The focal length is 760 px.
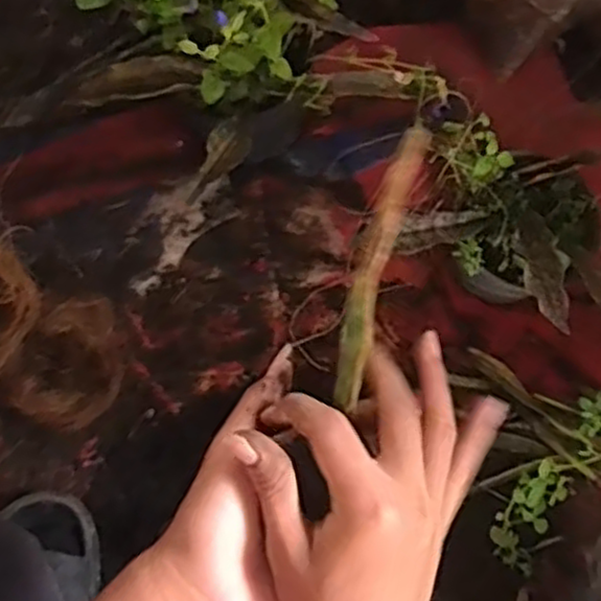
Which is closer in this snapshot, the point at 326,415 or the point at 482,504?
the point at 326,415

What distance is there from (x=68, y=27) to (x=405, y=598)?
2.435 ft

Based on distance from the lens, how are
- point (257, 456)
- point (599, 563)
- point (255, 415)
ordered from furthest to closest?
point (599, 563) > point (255, 415) > point (257, 456)

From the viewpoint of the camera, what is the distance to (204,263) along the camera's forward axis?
76.2 centimetres

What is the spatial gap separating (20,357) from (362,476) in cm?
40.9

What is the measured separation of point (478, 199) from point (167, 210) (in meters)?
0.307

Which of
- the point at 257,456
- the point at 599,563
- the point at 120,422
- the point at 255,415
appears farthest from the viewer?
the point at 120,422

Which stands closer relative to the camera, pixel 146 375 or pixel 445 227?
pixel 445 227

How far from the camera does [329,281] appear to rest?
2.494ft

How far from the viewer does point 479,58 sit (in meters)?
0.835

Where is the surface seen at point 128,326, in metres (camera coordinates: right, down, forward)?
(-0.167, 0.025, 0.731)

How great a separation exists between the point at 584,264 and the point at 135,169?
0.445m

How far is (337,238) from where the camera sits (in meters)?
0.777

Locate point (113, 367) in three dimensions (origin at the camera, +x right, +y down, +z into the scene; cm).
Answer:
(-17.1, 6.1, 69.1)

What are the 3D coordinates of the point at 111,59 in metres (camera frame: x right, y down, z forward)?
(-0.168, -0.214, 0.664)

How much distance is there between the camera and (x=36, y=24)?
33.58 inches

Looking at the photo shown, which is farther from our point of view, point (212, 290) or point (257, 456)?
point (212, 290)

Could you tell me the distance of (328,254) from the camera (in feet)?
2.532

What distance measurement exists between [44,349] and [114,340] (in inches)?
2.45

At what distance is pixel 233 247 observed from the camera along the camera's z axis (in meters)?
0.769

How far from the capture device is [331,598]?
1.031 ft

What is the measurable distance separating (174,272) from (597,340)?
410 millimetres

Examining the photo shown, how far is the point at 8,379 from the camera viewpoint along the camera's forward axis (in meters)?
0.629
